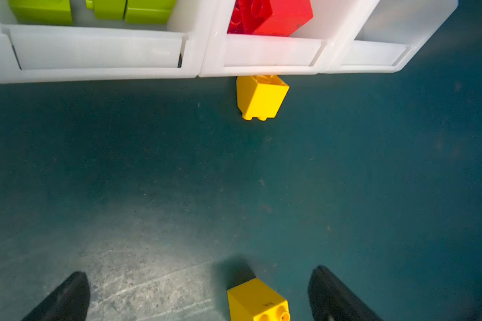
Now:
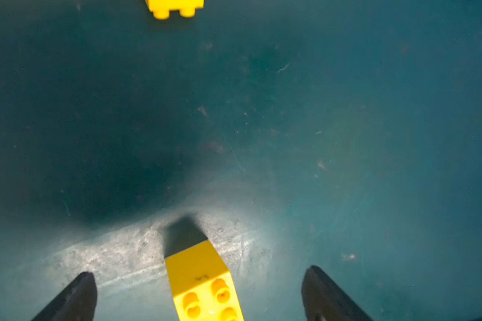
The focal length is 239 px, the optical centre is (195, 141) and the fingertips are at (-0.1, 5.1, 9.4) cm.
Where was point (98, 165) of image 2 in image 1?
[193, 214]
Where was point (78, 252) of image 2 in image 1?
[171, 279]
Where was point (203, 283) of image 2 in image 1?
[271, 308]
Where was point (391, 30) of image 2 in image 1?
[371, 141]
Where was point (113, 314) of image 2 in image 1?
out of view
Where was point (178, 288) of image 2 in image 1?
[253, 311]
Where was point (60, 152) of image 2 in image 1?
[171, 201]
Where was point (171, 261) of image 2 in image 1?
[233, 292]
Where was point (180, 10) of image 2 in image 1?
[258, 117]
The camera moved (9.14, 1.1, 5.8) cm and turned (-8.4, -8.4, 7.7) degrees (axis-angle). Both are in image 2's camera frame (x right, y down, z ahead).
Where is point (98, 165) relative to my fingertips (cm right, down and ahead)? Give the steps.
In image 1: (193, 214)
Lens distortion: small
Without the rotation = (193, 214) rotated by (8.4, 8.4, -7.7) degrees = (235, 175)
Disparity in x = 235 - 98 = 137 px
Pixels from centre = 235 - 195 = 40 px
Depth = (focal length * move right - pixels from centre * move ahead) / disparity = (239 * 9.14 - 40 * 5.8) / 137 = (2184.46 - 232) / 137 = 1952.46 / 137 = 14.3 cm
Right of the camera = (x - centre x) * depth / focal length = (98 - 195) * 14.3 / 239 = -5.8 cm
Down from the camera = (y - centre y) * depth / focal length = (165 - 141) * 14.3 / 239 = 1.4 cm
Offset = (right, down, depth) - fingertips = (-5.8, 1.4, 14.3) - (-0.1, 5.1, 9.4) = (-5.7, -3.7, 4.9) cm
Between the fingers? no
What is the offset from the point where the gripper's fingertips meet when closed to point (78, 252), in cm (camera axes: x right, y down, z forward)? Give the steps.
In image 1: (171, 279)
Lens distortion: small
Without the rotation = (171, 279) rotated by (8.4, 8.4, -7.7) degrees = (222, 235)
Disparity in x = 222 - 78 = 144 px
Pixels from centre = 222 - 195 = 27 px
Depth = (focal length * move right - pixels from centre * move ahead) / disparity = (239 * 9.14 - 27 * 5.8) / 144 = (2184.46 - 156.6) / 144 = 2027.86 / 144 = 14.1 cm
Right of the camera: about -6.8 cm
Down from the camera: about 6.0 cm
Offset = (right, down, depth) - fingertips = (-6.8, 6.0, 14.1) - (-0.1, 5.1, 9.4) = (-6.7, 0.9, 4.7) cm
Between the fingers? no
